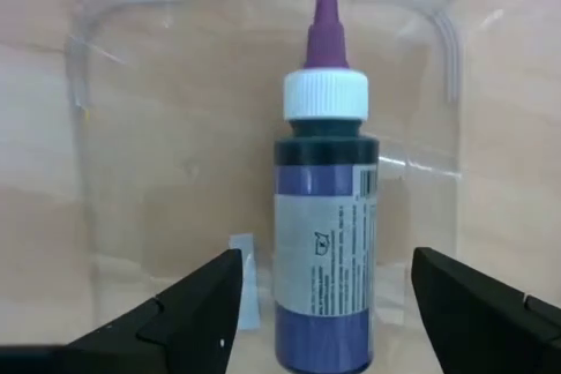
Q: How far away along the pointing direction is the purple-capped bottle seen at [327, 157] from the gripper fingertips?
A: 15 mm.
